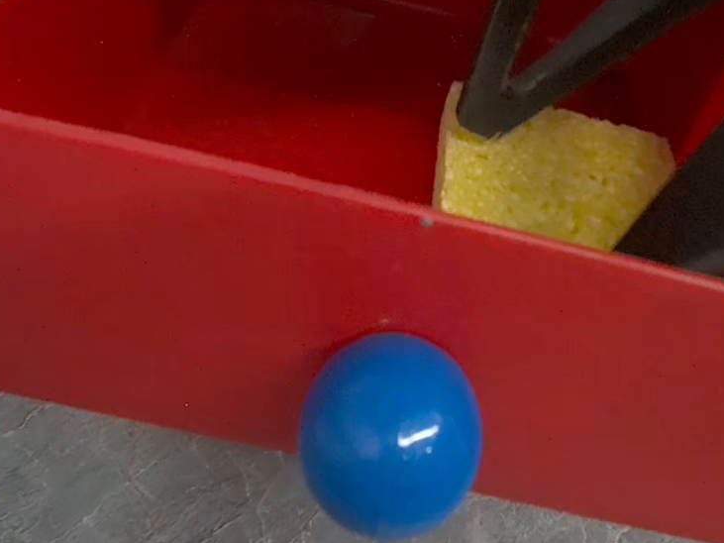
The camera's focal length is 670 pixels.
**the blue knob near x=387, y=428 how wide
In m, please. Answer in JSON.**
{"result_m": 0.029}

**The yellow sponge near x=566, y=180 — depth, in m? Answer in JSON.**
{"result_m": 0.186}

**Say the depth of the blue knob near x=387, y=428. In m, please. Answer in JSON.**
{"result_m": 0.100}

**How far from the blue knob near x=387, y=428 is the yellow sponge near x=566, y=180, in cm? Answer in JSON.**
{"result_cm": 10.7}

